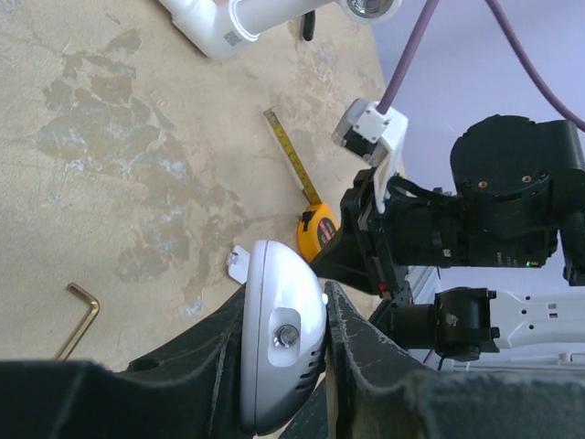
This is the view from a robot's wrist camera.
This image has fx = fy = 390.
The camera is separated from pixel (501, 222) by 9.0 in.
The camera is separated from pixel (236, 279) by 12.5 in.
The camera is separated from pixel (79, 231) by 8.9 in.
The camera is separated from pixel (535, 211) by 8.7 in.
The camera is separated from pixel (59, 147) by 8.9 in.
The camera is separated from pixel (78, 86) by 9.4 in.
